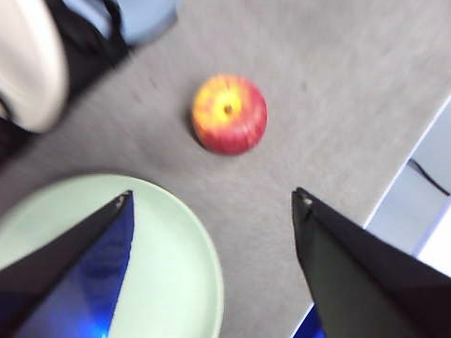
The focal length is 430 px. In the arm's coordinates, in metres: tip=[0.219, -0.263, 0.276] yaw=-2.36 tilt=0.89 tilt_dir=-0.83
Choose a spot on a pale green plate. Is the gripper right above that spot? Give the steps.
Pale green plate: pixel (170, 302)
Spot straight below the gripper: (199, 308)
Offset right in the image ≈ -0.023 m
Offset up in the image ≈ 0.005 m
Image right, in the arm's axes = (cos(yaw), sin(yaw)) = (cos(-2.36), sin(-2.36)) = (-0.710, -0.704)
Image up, in the arm's axes = (-sin(yaw), cos(yaw)) = (0.704, -0.710)
Move = offset right · image right + offset up · image up = -0.023 · (-0.710, -0.704) + 0.005 · (0.704, -0.710) = (0.020, 0.013) m
Goal = tip + move = (0.219, -0.263) + (0.020, 0.013) = (0.239, -0.250) m
Distance to move = √(0.020² + 0.013²) = 0.024 m
Lined up (within 0.02 m)? 0.024 ≥ 0.02, so no
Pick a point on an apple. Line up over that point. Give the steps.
Apple: pixel (229, 104)
Spot straight below the gripper: (199, 308)
Offset right in the image ≈ 0.023 m
Offset up in the image ≈ 0.160 m
Image right, in the arm's axes = (cos(yaw), sin(yaw)) = (cos(-2.36), sin(-2.36)) = (-0.710, -0.704)
Image up, in the arm's axes = (-sin(yaw), cos(yaw)) = (0.704, -0.710)
Move = offset right · image right + offset up · image up = 0.023 · (-0.710, -0.704) + 0.160 · (0.704, -0.710) = (0.096, -0.130) m
Goal = tip + move = (0.219, -0.263) + (0.096, -0.130) = (0.315, -0.393) m
Distance to move = √(0.096² + (-0.130)²) = 0.162 m
Lined up before moving (within 0.02 m)? 0.162 ≥ 0.02, so no
